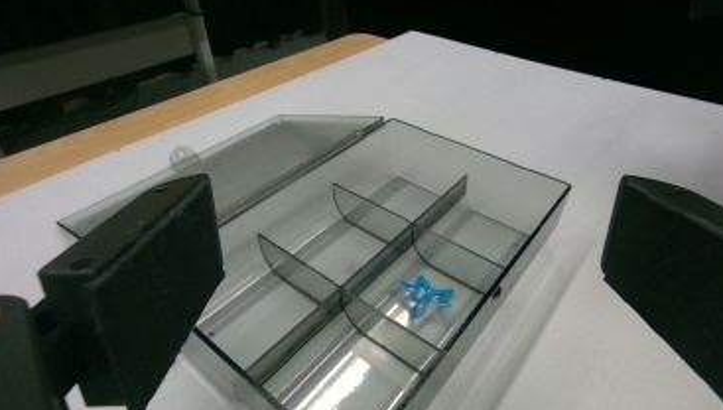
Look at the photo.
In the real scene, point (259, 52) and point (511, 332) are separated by 103.8 inches, point to point.
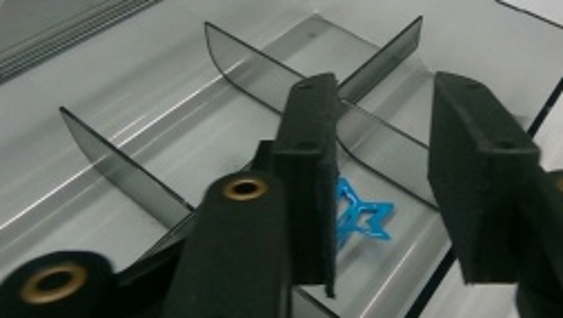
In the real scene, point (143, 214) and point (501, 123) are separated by 4.6 inches, point to point.
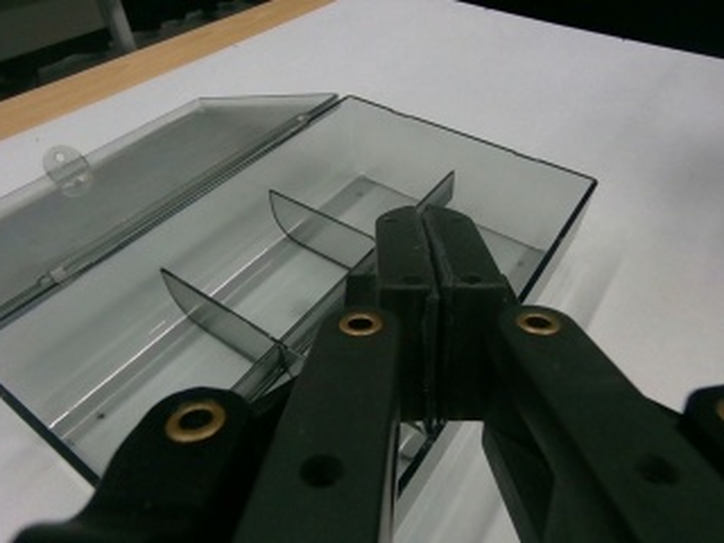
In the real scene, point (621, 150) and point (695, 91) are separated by 4.3 inches, point to point.
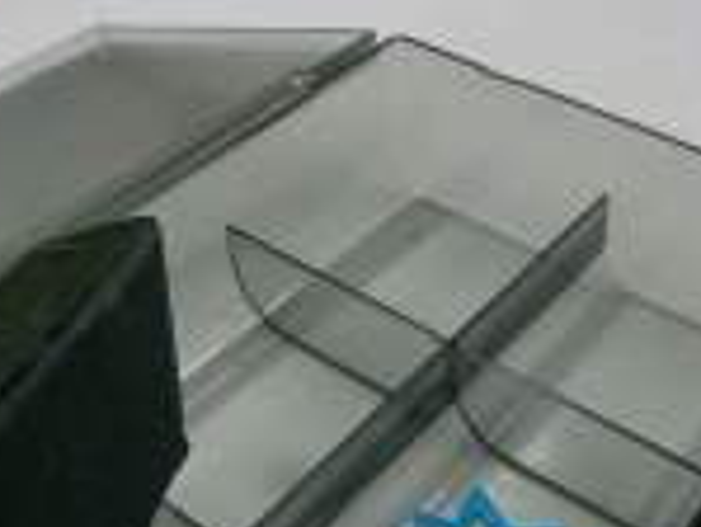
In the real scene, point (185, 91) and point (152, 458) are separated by 7.9 inches, point to point.
